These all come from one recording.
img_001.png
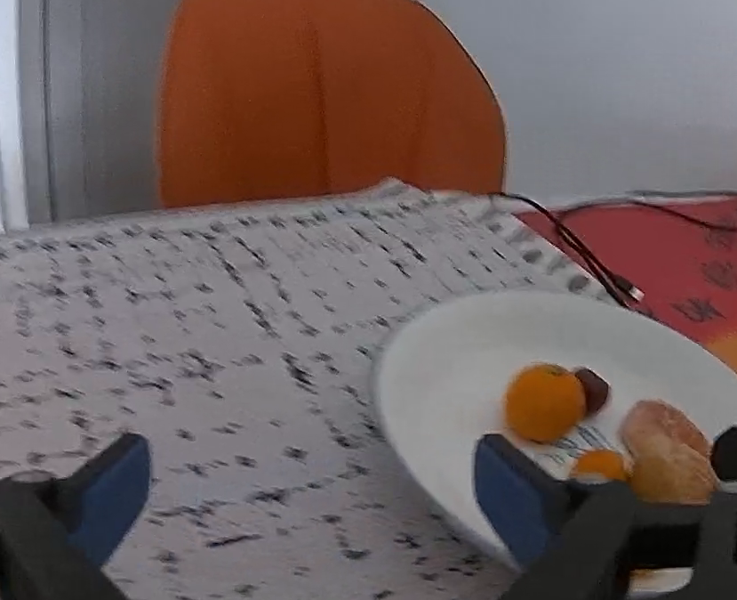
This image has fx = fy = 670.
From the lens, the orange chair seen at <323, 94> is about 79 centimeters away.
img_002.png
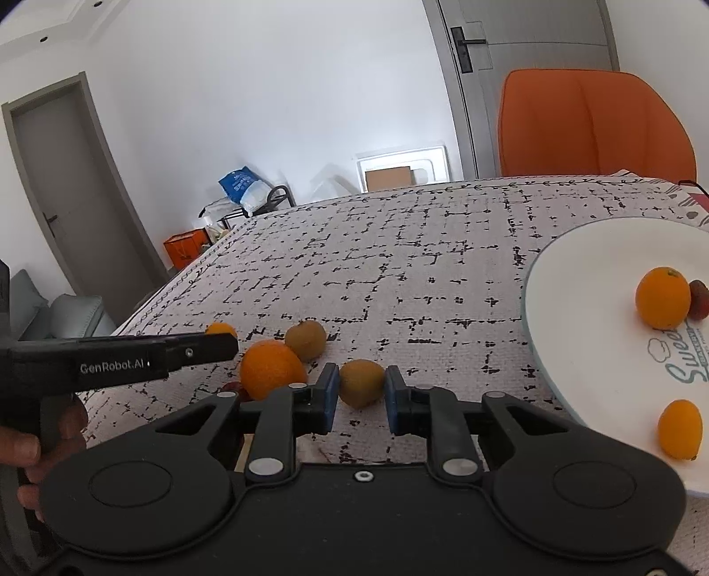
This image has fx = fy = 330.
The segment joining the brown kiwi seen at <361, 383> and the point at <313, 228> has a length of 31 centimeters.
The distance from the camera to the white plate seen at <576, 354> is 14 centimeters.
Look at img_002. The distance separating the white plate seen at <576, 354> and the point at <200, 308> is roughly 33 centimeters.
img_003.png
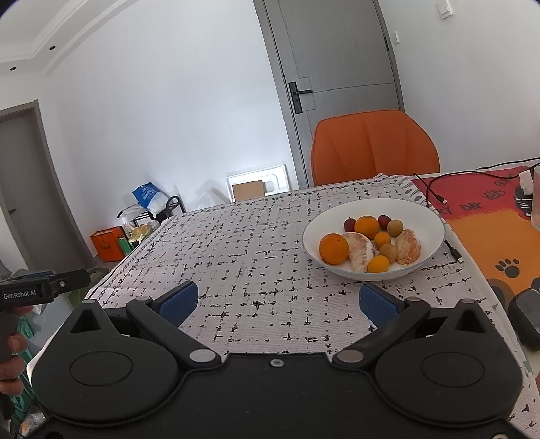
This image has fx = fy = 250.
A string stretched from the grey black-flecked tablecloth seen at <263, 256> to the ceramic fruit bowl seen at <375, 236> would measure 18 centimeters.
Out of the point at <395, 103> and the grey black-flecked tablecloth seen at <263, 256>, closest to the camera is the grey black-flecked tablecloth seen at <263, 256>.
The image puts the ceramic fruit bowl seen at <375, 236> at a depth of 36 centimeters.
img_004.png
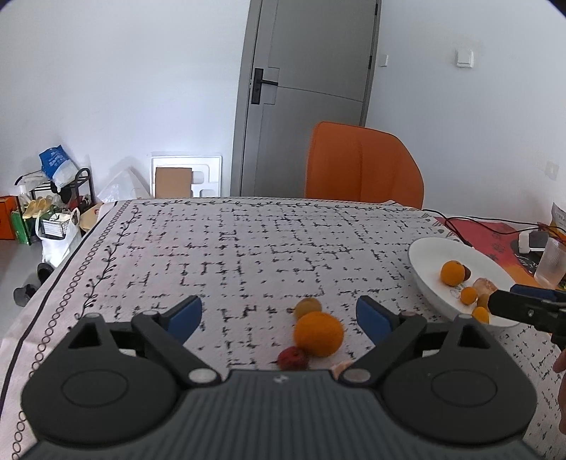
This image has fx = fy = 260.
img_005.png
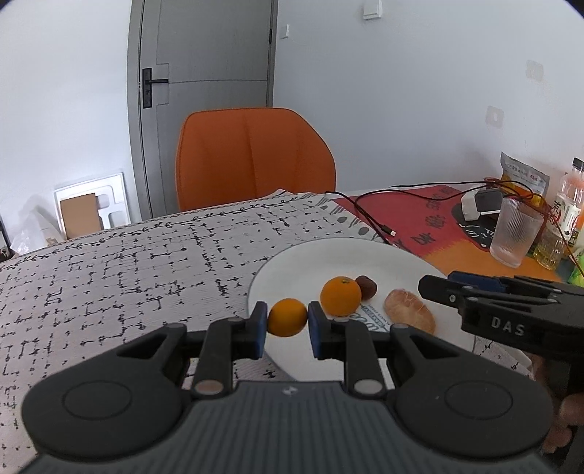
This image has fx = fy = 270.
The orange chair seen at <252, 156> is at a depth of 73 centimeters.
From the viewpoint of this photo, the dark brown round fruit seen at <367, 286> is 26 centimeters away.
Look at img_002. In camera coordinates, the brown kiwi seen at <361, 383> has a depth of 13 centimeters.
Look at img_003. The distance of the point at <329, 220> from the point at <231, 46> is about 170 centimeters.
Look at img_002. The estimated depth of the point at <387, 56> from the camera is 127 centimeters.
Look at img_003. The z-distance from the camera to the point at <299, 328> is 26 centimeters.
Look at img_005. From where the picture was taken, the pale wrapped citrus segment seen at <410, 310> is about 23 centimeters away.
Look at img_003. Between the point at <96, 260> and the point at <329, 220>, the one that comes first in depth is the point at <329, 220>.
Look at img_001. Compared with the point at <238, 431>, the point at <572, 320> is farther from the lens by 7 centimeters.
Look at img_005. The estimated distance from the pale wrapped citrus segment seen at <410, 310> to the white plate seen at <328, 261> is 10 centimeters.
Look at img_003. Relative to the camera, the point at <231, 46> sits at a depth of 147 centimeters.
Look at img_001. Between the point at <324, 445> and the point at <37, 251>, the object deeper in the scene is the point at <37, 251>.
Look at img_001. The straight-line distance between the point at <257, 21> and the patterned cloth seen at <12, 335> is 52 centimeters.
